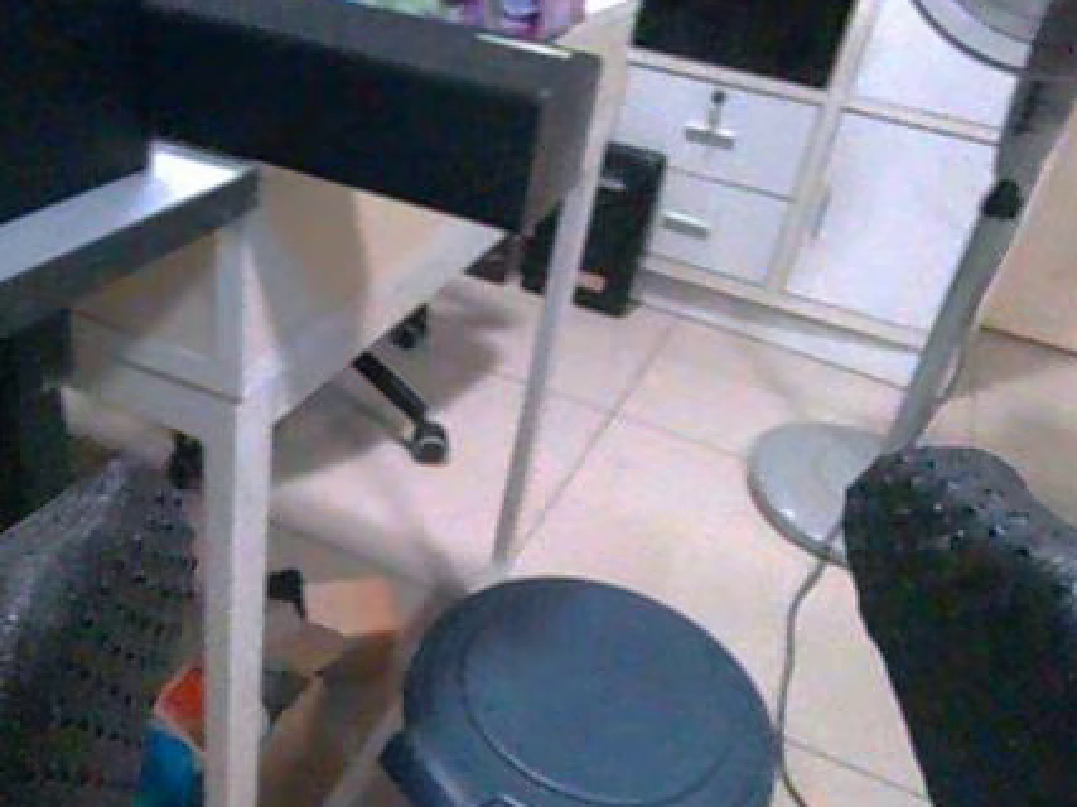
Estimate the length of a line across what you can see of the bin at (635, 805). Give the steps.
Real size ~ 22.5 cm
Edges: (414, 805), (768, 805)
Apparent size = 768 - 414 = 354 px
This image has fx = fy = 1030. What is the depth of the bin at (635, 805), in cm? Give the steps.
Depth = focal length * real size / apparent size = 1030 * 22.5 / 354 = 65.5 cm
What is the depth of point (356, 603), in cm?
104.3
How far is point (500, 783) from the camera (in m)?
0.64
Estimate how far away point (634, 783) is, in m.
0.65
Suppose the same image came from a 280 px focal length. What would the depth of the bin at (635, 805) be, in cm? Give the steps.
Depth = focal length * real size / apparent size = 280 * 22.5 / 354 = 17.8 cm
